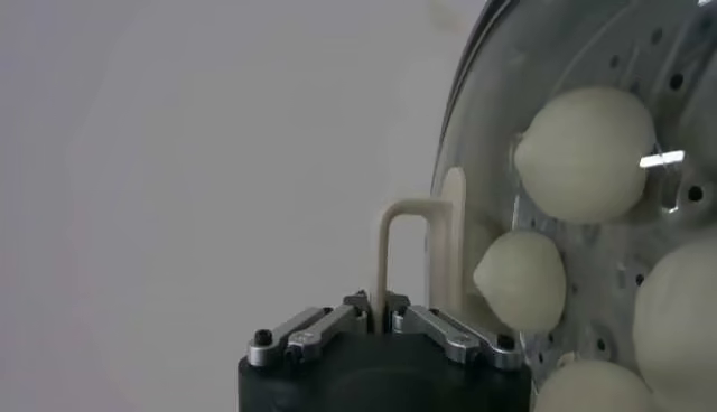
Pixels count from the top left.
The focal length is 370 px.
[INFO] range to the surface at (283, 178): 21.0 inches
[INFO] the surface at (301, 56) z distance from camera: 21.0 inches
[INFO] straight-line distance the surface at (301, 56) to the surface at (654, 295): 20.1 inches
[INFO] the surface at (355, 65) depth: 21.1 inches
